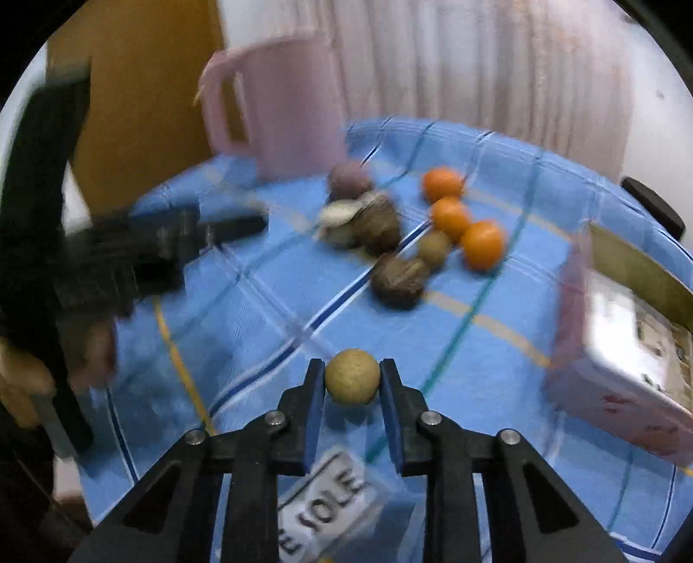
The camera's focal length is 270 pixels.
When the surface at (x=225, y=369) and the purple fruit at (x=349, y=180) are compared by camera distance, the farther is the purple fruit at (x=349, y=180).
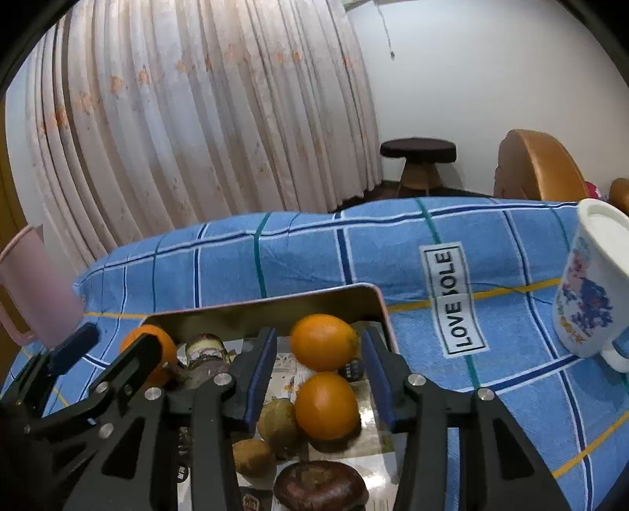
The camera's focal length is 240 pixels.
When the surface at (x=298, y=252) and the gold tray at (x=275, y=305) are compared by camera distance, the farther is the surface at (x=298, y=252).
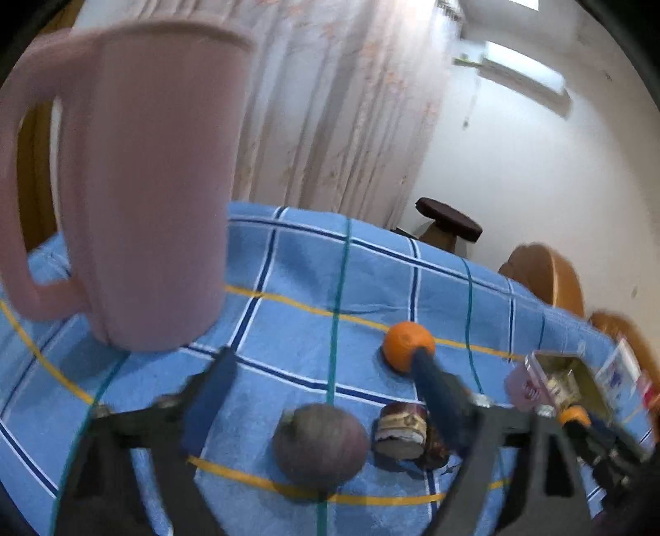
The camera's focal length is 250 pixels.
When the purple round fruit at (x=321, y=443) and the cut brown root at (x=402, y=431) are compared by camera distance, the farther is the cut brown root.
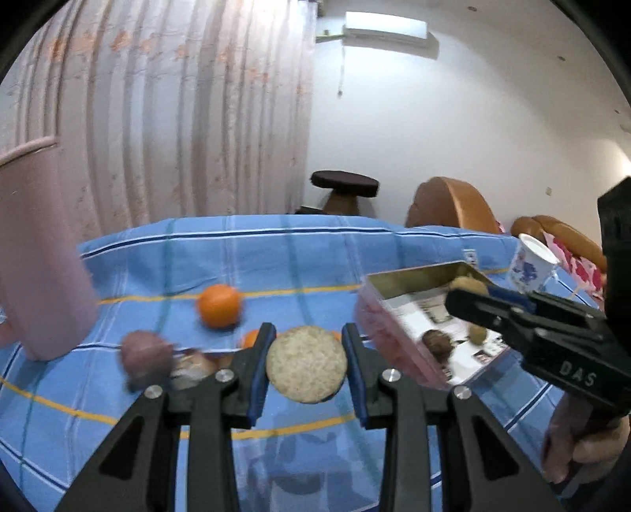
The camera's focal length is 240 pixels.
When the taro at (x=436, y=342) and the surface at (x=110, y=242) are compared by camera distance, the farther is the surface at (x=110, y=242).
